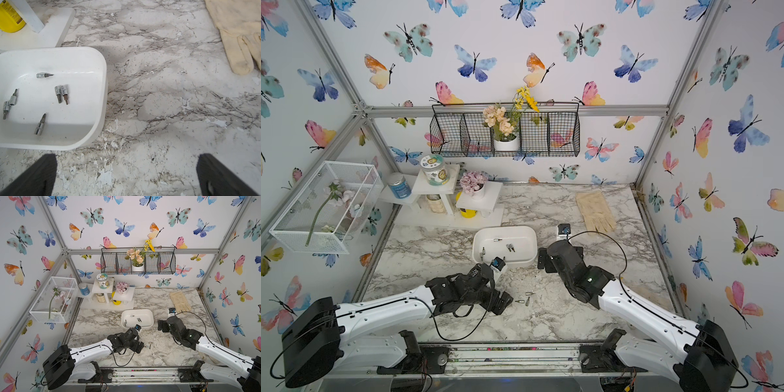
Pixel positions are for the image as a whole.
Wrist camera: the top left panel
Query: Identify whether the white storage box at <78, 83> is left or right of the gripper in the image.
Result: left
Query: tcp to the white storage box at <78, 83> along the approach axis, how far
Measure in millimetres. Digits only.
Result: 215
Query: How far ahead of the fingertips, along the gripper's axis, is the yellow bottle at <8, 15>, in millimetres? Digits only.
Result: 308
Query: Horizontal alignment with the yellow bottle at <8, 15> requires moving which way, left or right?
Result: left
